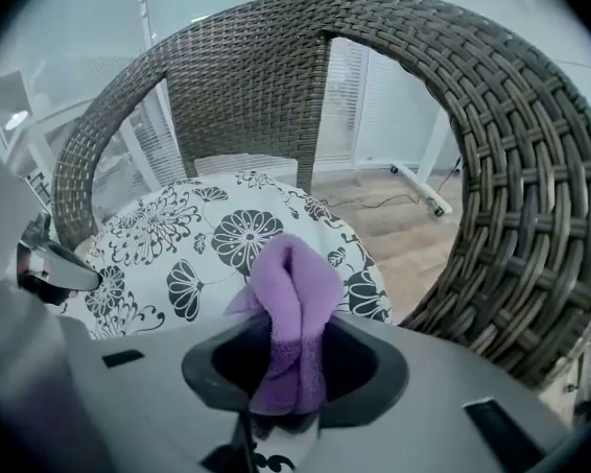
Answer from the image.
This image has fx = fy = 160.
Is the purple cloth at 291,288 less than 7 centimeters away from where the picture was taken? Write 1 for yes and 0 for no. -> 0
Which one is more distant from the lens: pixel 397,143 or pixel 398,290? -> pixel 397,143
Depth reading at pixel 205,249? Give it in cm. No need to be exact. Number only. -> 16
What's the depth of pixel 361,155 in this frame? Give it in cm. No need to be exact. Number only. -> 99
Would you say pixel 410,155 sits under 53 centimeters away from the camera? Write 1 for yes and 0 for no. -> 0
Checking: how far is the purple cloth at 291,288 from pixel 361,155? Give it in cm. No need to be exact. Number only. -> 118
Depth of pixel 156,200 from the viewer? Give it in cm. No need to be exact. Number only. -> 22
